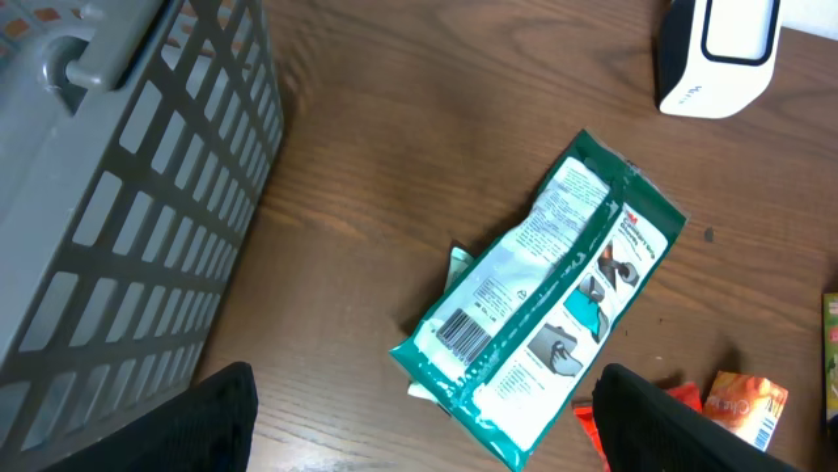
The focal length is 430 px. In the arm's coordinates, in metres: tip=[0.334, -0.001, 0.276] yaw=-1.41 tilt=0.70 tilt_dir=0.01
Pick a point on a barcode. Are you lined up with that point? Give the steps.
Barcode: at (461, 333)
Spot straight below the gripper: (379, 349)
Gap right in the picture ~ 0.063 m
Gap up in the picture ~ 0.014 m
Picture right, in the arm's axes = (cos(yaw), sin(yaw)) = (cos(-1.41), sin(-1.41)) = (0.160, -0.987)
Picture up, in the arm's axes = (-sin(yaw), cos(yaw)) = (0.987, 0.160)
Move = gap right * picture right + gap up * picture up = 0.063 * (0.160, -0.987) + 0.014 * (0.987, 0.160) = (0.024, -0.060) m
New position = tip + move = (0.334, -0.001) + (0.024, -0.060) = (0.358, -0.061) m
Distance to move = sqrt(0.024**2 + (-0.060)**2) = 0.065 m
Lined up (within 0.02 m)? 0.065 >= 0.02, so no
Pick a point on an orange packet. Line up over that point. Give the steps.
Orange packet: at (746, 400)
Spot straight below the gripper: (379, 349)
Gap right in the picture ~ 0.304 m
Gap up in the picture ~ -0.039 m
Picture right, in the arm's axes = (cos(yaw), sin(yaw)) = (cos(-1.41), sin(-1.41)) = (0.160, -0.987)
Picture up, in the arm's axes = (-sin(yaw), cos(yaw)) = (0.987, 0.160)
Move = gap right * picture right + gap up * picture up = 0.304 * (0.160, -0.987) + (-0.039) * (0.987, 0.160) = (0.010, -0.306) m
New position = tip + move = (0.334, -0.001) + (0.010, -0.306) = (0.344, -0.307) m
Distance to move = sqrt(0.010**2 + (-0.306)**2) = 0.306 m
Lined up already (within 0.02 m)? 0.306 >= 0.02, so no
